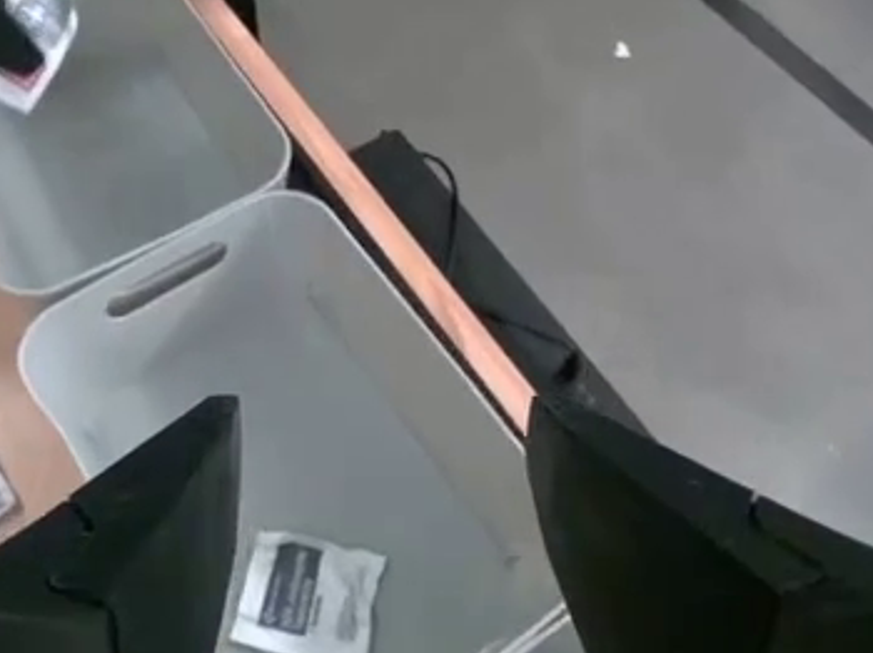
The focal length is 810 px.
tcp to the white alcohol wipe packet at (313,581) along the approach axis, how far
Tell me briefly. 17.5cm.
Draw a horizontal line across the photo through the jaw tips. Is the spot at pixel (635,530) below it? Yes.
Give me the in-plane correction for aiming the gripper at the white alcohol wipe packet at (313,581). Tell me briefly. Adjust 1.4cm left and 17.7cm down.
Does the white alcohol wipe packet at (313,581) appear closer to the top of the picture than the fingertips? No.
